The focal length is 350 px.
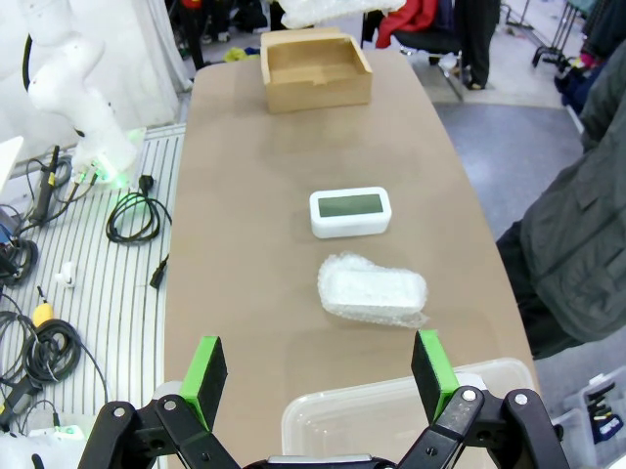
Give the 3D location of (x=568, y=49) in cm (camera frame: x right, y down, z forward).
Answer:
(276.3, -208.6, 271.1)

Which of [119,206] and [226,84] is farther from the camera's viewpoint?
[226,84]

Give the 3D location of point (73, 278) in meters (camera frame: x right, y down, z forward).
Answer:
(-0.575, 0.089, 0.718)

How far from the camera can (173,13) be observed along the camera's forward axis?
6.755 ft

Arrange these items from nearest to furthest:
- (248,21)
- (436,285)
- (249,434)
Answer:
1. (249,434)
2. (436,285)
3. (248,21)

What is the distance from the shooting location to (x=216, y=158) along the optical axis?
2.379ft

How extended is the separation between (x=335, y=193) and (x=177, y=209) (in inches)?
12.18

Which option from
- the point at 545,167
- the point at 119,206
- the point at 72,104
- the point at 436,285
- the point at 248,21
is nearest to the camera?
the point at 436,285

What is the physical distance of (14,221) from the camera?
0.789 metres

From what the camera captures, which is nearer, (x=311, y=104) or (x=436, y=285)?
(x=436, y=285)

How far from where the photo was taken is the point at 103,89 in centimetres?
169.2

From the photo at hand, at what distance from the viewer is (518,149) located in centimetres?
197.3

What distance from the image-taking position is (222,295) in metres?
0.570

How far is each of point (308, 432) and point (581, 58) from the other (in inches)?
135.75

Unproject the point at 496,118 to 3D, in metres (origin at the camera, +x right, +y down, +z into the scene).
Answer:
(1.249, -0.842, 2.111)

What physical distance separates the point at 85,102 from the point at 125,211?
0.991 ft

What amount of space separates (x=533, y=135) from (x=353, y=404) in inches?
94.32

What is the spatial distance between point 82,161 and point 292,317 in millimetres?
737

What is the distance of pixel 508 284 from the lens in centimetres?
56.4

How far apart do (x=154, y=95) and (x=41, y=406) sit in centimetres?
180.4

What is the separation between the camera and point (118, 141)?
837 millimetres

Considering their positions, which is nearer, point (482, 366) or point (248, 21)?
point (482, 366)

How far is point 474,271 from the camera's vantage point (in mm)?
580
